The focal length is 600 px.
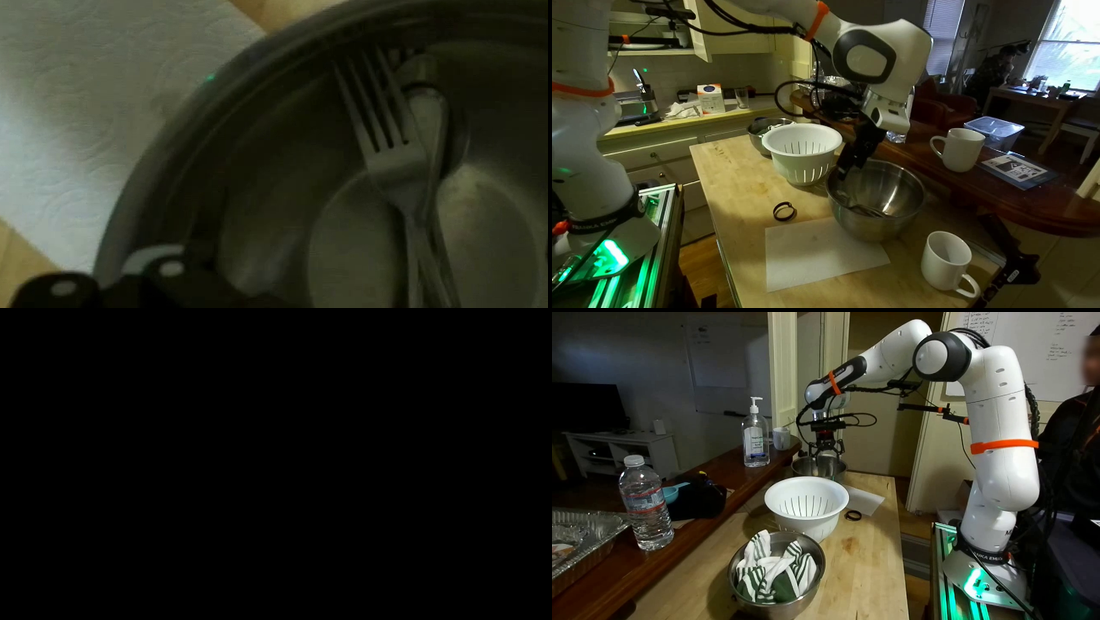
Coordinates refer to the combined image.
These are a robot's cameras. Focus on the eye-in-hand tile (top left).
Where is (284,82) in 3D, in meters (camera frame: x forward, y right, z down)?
(0.198, 0.004, -0.024)

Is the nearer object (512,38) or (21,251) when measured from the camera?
(512,38)

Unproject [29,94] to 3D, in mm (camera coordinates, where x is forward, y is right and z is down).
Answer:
(330, -135, -33)

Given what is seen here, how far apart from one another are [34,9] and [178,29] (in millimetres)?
80

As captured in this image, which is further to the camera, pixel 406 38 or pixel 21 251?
pixel 21 251

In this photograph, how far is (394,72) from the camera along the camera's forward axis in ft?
0.696

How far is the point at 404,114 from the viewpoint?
218 millimetres

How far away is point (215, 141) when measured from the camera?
201mm

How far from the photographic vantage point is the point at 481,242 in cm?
29.6

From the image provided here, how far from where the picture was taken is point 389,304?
29.2 cm

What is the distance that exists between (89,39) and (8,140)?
7.3 centimetres

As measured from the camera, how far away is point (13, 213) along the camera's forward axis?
33.9 cm

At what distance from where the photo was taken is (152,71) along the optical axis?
12.66 inches

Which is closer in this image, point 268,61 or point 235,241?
point 268,61

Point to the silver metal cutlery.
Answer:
(408, 183)

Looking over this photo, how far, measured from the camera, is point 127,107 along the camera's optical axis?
325mm

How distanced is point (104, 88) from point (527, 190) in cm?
22.2

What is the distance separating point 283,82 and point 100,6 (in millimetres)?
166
